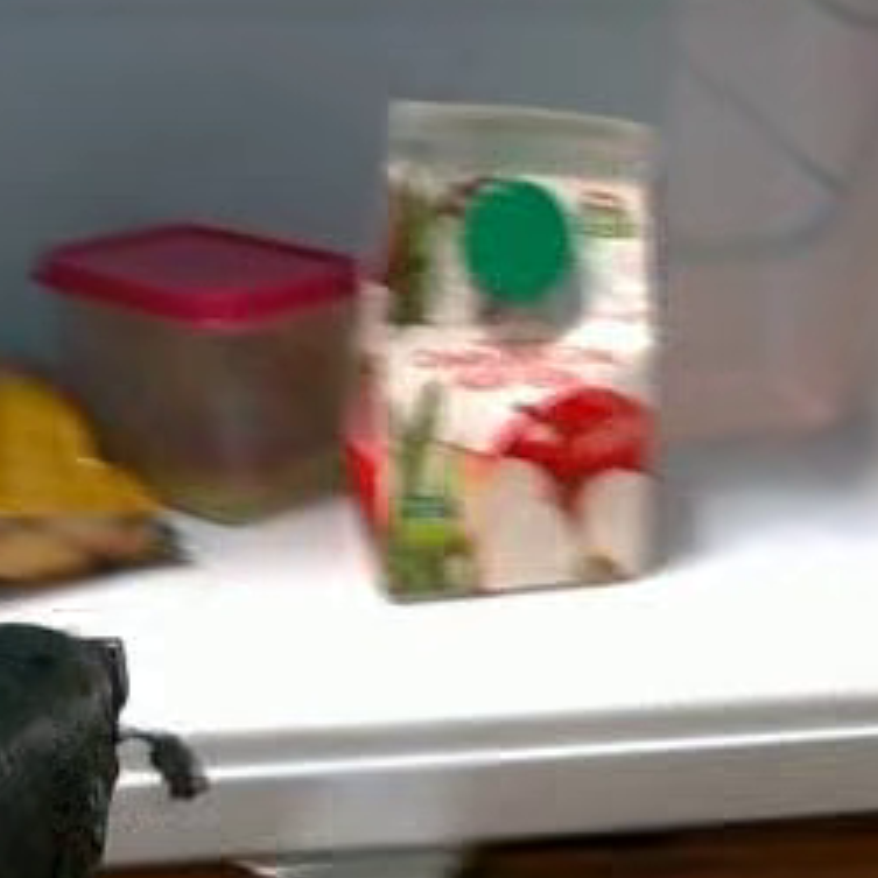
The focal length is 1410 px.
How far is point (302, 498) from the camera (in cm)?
39.6
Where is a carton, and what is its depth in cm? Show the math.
Location: (508, 348)
Endpoints: (503, 106), (503, 592)
Apparent size = 592 - 106 = 486 px
True size: about 11.9 cm
Depth = focal length * true size / apparent size = 1410 * 11.9 / 486 = 34.5 cm
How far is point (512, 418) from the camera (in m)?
0.345
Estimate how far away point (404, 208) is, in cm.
34.0
